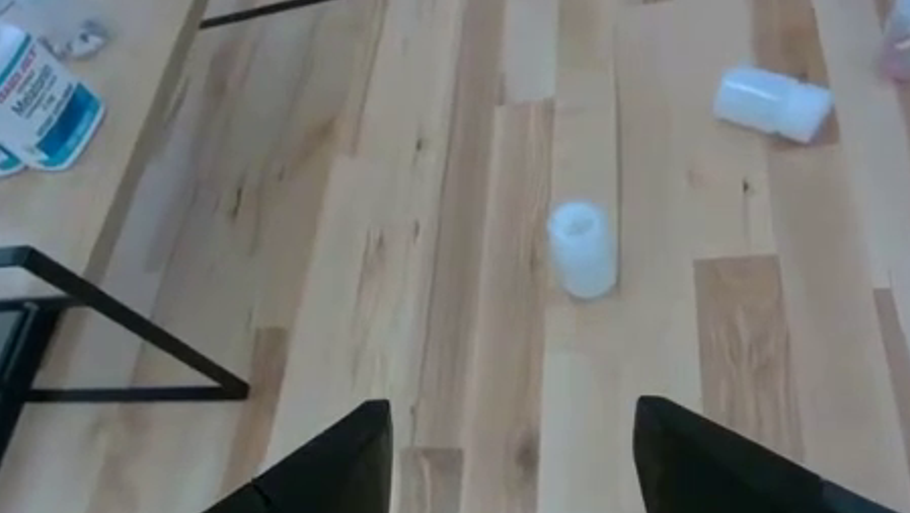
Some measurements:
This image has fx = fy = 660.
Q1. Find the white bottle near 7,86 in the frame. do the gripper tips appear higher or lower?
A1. lower

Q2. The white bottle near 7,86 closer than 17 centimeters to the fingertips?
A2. no

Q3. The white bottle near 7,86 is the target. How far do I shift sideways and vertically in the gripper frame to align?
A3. 23.6 centimeters left; 5.2 centimeters up

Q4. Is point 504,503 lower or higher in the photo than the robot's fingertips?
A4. lower

